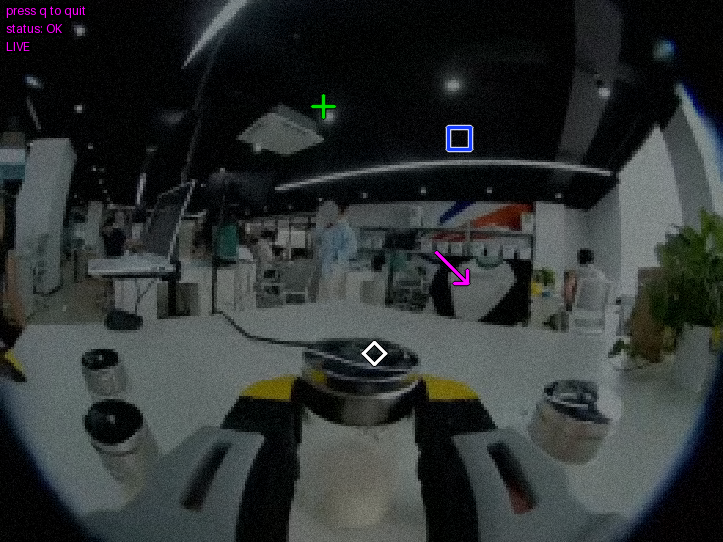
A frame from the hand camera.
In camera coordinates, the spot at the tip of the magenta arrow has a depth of 92.7cm.
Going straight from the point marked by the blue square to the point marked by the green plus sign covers 202.9cm.
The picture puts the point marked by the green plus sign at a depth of 263.1cm.
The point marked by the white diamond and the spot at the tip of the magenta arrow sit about 92.9cm from each other.
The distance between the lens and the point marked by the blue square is 298.4cm.
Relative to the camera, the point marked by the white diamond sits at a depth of 11.0cm.
